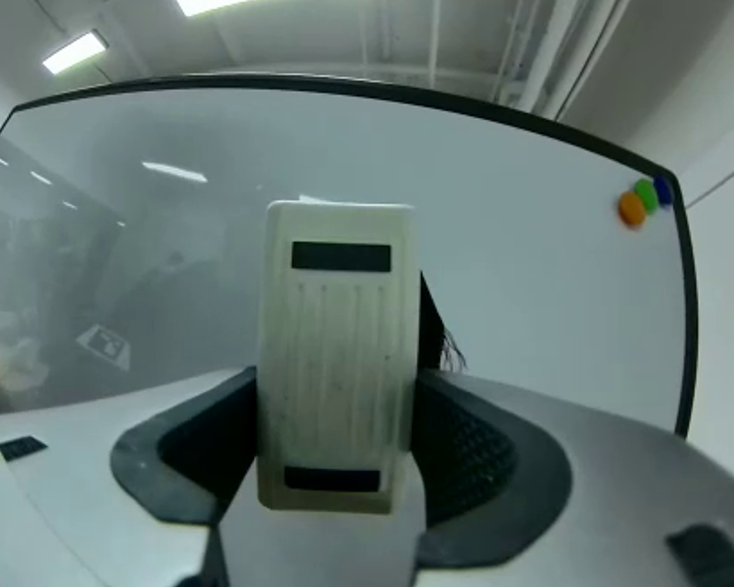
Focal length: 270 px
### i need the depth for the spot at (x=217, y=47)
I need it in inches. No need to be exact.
66in

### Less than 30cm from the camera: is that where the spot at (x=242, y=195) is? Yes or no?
yes

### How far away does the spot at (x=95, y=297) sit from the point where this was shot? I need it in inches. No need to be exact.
7in

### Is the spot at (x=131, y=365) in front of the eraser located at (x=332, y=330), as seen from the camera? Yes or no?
no

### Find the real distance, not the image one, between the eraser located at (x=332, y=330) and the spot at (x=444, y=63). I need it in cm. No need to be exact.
250cm

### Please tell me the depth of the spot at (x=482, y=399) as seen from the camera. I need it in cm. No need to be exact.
7cm

